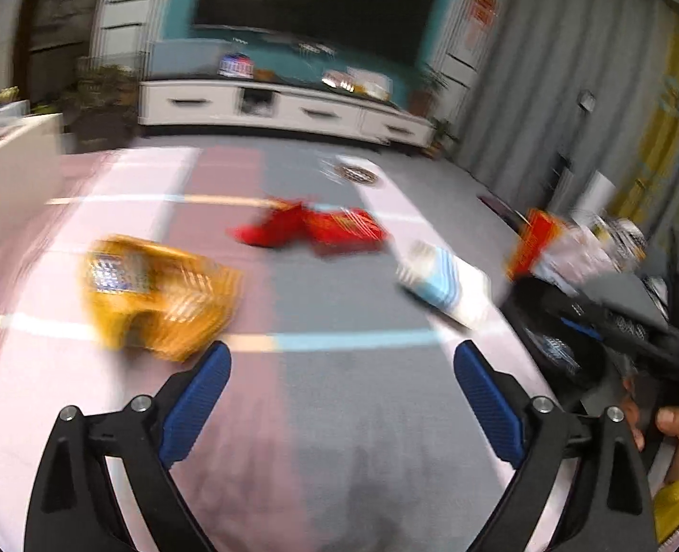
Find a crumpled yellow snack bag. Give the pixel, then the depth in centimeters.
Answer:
(157, 296), 17.2 centimeters

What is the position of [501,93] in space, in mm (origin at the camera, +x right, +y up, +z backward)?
(1419, 1573, -1895)

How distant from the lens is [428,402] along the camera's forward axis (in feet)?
0.699

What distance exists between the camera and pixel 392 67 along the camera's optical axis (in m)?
1.822

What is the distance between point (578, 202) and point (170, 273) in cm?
223.7

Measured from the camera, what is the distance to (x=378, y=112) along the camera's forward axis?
71.30 inches

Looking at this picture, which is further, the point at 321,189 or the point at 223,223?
the point at 321,189

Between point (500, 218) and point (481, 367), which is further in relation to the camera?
point (500, 218)

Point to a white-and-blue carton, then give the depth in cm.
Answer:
(443, 281), 28.2 cm

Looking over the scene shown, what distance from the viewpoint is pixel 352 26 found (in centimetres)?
148.3

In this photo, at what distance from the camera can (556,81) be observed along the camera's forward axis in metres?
1.384

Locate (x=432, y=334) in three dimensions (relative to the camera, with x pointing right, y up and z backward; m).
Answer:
(0.090, -0.057, -0.272)

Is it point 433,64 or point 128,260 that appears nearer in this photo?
point 128,260

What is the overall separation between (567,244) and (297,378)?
109.0 centimetres

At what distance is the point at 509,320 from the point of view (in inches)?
12.21

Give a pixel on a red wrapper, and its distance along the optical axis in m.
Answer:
(267, 229), 0.288 m

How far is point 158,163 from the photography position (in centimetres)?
37.7

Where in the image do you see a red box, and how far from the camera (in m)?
(343, 231), 0.322 m

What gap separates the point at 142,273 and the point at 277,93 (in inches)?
69.26

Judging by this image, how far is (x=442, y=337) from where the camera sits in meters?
0.272

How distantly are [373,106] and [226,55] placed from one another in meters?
1.046
